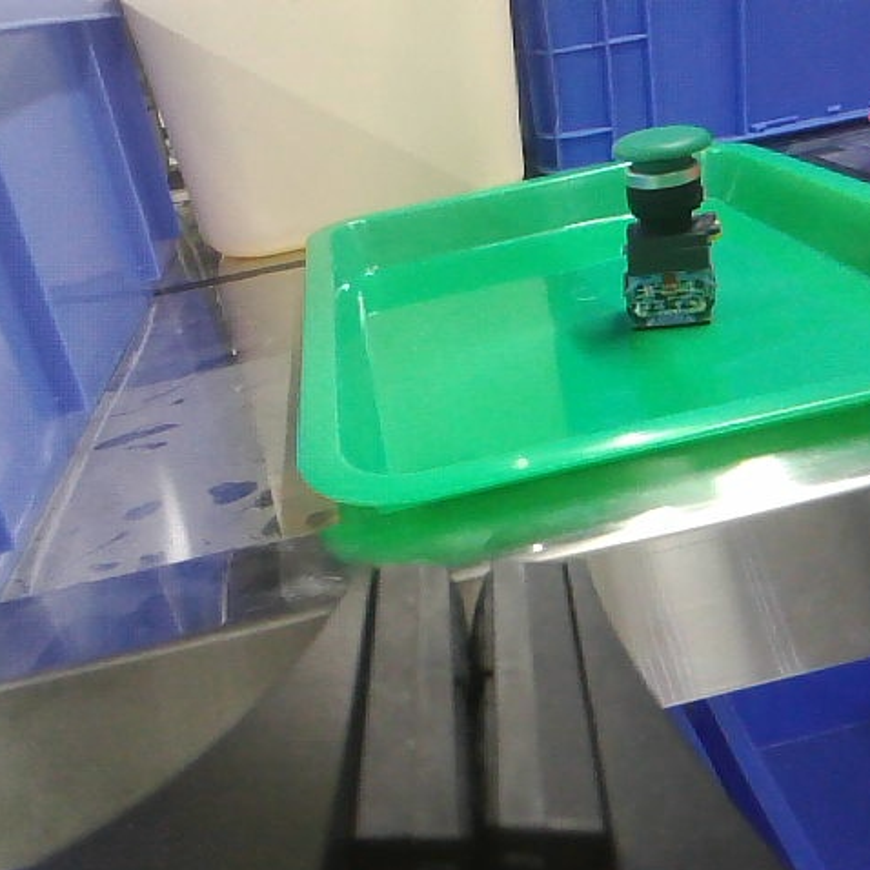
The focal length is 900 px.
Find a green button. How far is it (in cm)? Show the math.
Position in the image: (657, 150)
Opposite edges: (614, 149), (701, 149)
Apparent size = 701 - 614 = 87 px
True size: about 3.3 cm
Distance from the camera = focal length * true size / apparent size = 900 * 3.3 / 87 = 34.1 cm
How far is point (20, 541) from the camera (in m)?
0.30
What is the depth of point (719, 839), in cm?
6.7
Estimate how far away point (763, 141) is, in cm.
63.9
